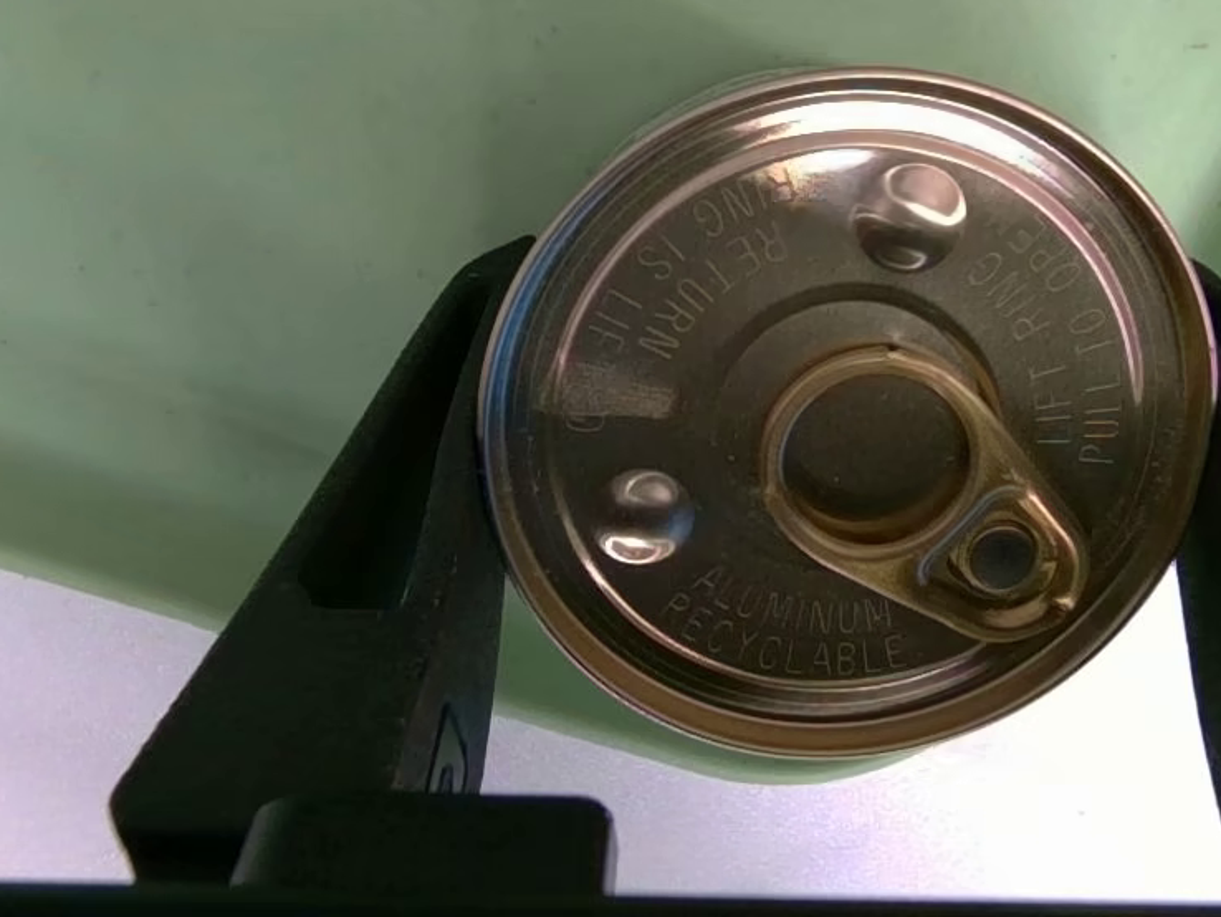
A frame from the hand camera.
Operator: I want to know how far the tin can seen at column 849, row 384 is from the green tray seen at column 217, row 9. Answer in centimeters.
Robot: They're about 7.0 cm apart.
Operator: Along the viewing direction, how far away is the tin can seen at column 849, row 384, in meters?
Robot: The camera is 0.093 m from the tin can seen at column 849, row 384.
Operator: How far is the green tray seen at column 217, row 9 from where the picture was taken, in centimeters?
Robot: 10.3 cm.
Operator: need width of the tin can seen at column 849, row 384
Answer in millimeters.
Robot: 65 mm wide.
